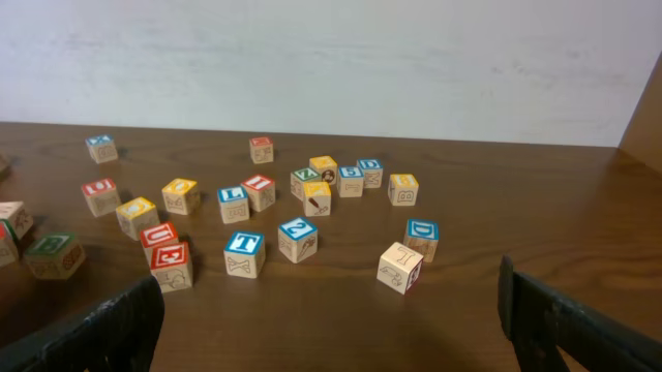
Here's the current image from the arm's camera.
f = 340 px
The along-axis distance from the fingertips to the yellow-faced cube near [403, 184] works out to 0.315 m.
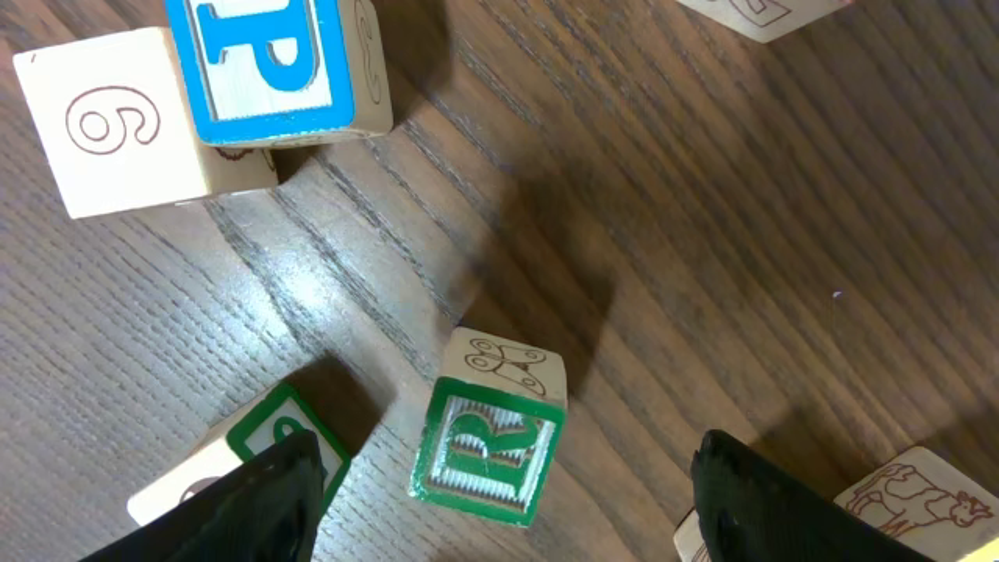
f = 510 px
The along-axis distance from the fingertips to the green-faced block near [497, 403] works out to 0.011 m.
